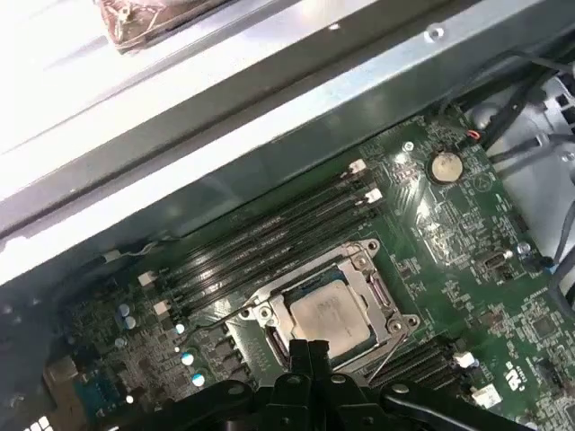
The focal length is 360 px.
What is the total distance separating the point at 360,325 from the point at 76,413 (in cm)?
18.1

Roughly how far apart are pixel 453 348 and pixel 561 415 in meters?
0.090

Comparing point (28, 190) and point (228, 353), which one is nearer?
point (28, 190)

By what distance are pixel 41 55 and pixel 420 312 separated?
1.087 feet

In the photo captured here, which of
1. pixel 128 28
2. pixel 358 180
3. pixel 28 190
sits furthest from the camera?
pixel 128 28

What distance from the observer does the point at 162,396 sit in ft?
0.759

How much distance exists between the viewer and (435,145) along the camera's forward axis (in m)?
0.236

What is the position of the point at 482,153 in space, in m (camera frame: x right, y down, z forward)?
(0.131, -0.044, 0.235)

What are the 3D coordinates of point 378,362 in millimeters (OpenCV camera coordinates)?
(60, 92, 229)

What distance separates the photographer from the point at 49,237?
86 mm

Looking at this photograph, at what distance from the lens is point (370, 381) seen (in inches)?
9.01

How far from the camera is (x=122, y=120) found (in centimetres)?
26.3

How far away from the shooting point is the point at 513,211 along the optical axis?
0.234 m

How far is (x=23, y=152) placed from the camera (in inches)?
10.33

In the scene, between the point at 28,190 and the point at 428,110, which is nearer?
the point at 28,190

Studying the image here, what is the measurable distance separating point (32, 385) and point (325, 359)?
154mm

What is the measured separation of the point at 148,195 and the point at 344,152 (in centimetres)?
16.8

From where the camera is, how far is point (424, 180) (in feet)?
0.771

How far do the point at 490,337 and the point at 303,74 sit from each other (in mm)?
225

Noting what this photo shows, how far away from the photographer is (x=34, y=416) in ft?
0.620

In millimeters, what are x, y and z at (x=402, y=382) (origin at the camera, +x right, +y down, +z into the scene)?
(36, 50, 110)

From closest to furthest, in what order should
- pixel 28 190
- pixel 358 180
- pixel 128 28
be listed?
pixel 28 190 → pixel 358 180 → pixel 128 28

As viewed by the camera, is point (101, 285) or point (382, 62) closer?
point (382, 62)
